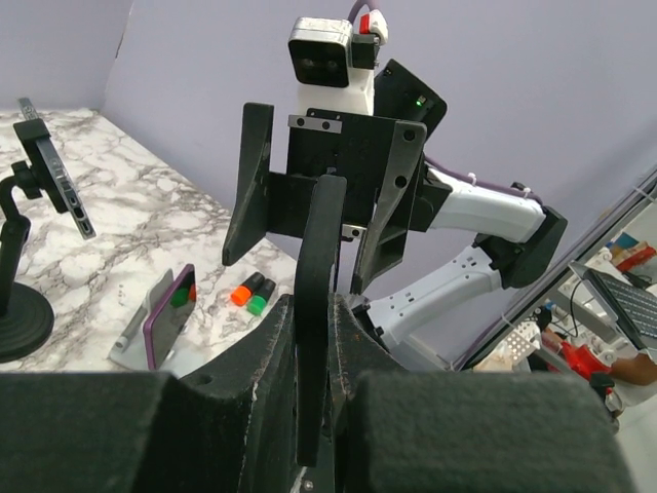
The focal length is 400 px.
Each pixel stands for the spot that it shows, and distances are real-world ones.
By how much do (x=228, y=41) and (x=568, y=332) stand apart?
134.7cm

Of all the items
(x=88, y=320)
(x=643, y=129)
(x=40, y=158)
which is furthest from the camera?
(x=643, y=129)

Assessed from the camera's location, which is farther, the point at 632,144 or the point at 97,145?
the point at 97,145

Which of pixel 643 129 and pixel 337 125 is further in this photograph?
pixel 643 129

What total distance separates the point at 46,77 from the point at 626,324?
44.36 inches

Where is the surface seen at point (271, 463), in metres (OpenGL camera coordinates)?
(-0.012, -0.043, -0.081)

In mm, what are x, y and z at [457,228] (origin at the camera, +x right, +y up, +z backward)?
(149, 27, -478)

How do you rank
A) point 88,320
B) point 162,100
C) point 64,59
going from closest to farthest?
point 88,320 → point 64,59 → point 162,100

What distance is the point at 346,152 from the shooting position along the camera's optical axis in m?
0.299

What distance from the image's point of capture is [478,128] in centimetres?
73.5

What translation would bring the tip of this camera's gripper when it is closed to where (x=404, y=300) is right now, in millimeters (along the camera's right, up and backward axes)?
(115, -54, -447)

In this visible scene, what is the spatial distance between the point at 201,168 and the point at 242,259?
0.906 ft

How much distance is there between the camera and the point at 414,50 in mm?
724

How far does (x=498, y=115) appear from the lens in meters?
0.719

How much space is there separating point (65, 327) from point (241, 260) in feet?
1.163

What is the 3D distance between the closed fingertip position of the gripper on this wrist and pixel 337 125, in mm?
187

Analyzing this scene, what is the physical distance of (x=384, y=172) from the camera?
0.297 meters

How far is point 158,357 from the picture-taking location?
45.9 centimetres

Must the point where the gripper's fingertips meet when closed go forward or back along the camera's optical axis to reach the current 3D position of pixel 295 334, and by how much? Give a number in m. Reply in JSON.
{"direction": "back", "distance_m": 0.024}

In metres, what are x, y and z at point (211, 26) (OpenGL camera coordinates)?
(-0.249, 0.467, -0.828)

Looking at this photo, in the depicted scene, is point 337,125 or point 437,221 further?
point 437,221

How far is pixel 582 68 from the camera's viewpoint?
66.0 cm

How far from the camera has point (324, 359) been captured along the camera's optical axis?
5.06 inches

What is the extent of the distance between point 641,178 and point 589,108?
5.90 inches

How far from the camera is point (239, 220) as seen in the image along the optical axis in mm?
266

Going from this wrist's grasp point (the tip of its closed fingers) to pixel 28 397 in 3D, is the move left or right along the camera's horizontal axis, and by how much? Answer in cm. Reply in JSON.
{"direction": "left", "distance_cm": 1.9}

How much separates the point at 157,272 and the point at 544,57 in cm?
73.6
